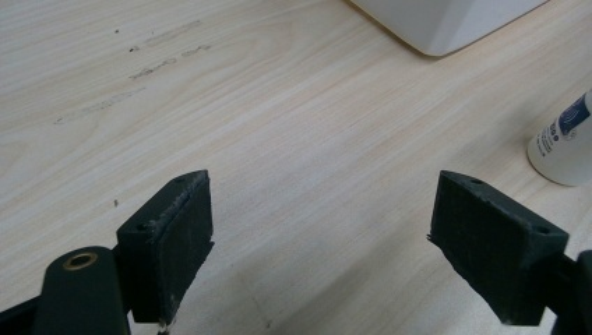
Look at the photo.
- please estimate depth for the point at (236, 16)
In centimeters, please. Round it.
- 21 cm
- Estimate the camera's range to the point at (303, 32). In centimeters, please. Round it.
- 20 cm
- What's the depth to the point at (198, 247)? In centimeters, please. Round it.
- 9 cm
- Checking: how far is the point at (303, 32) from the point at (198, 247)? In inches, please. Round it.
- 6 in
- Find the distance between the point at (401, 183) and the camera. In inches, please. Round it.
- 6 in
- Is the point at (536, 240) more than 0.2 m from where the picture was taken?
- No
